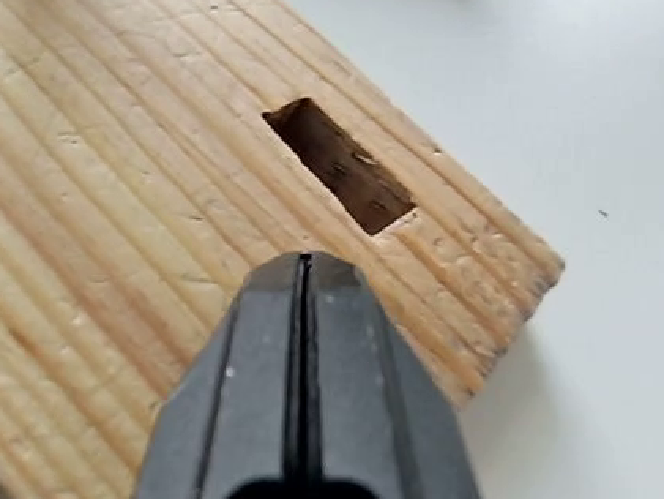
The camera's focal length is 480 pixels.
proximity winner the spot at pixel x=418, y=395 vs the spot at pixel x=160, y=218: the spot at pixel x=418, y=395
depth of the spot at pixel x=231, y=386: 7 cm
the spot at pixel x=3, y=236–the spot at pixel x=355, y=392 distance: 8 cm
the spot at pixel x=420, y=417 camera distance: 6 cm
